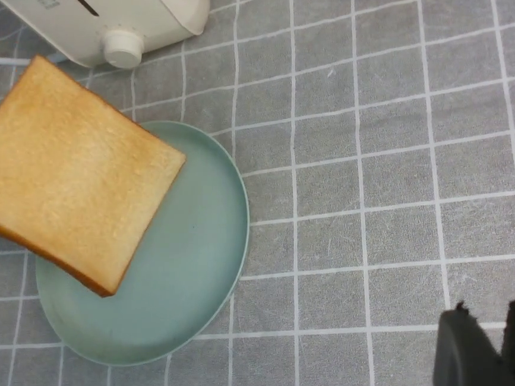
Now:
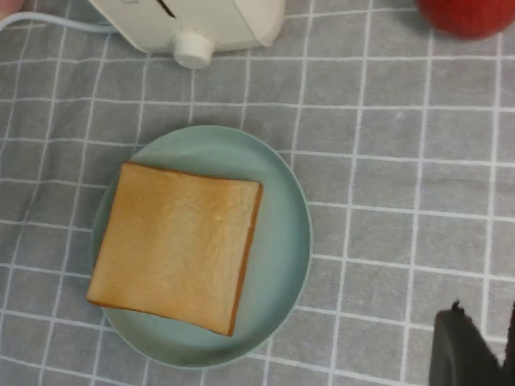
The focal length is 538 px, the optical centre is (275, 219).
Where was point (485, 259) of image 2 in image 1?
[432, 186]
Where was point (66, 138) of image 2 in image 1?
hidden
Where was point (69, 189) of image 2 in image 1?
hidden
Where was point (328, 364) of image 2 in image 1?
[292, 327]
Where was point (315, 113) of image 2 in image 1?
[251, 89]
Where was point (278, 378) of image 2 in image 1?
[243, 354]
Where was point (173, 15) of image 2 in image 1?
[96, 13]
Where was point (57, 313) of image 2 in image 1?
[18, 339]
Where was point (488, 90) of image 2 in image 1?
[412, 29]
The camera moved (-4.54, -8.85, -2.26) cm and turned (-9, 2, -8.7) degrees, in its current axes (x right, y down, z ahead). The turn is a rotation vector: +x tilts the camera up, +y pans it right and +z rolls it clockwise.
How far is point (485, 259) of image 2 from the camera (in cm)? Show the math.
In image 1: (432, 186)
Lens distortion: small
Without the rotation = (432, 186) rotated by (9, -2, 8.7) degrees = (424, 124)
Parallax in y = 124 - 259 = -135 px
Pixels from centre = 124 - 219 = -95 px
Depth = (focal length * move down - pixels from centre * move ahead) / parallax = (538 * (-8.85) - (-95) * (-2.26)) / (-135) = (-4761.3 - 214.7) / (-135) = -4976 / (-135) = 36.9 cm
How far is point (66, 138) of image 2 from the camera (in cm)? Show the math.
In image 1: hidden, so can't triangulate
Estimated depth ≈ 50.3 cm
